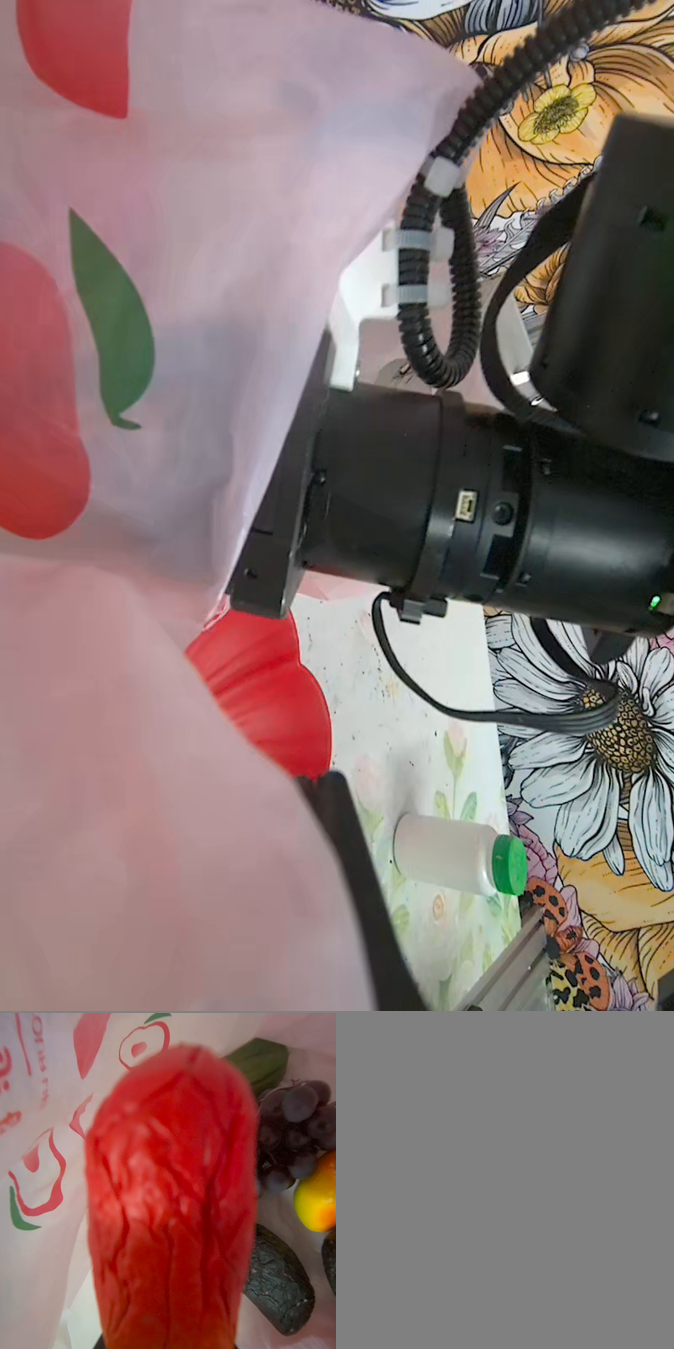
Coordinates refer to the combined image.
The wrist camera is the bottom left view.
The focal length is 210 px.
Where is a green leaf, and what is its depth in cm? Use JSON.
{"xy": [260, 1061], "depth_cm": 16.6}
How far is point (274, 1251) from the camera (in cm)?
15.2
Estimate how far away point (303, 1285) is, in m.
0.144
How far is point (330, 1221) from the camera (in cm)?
14.3
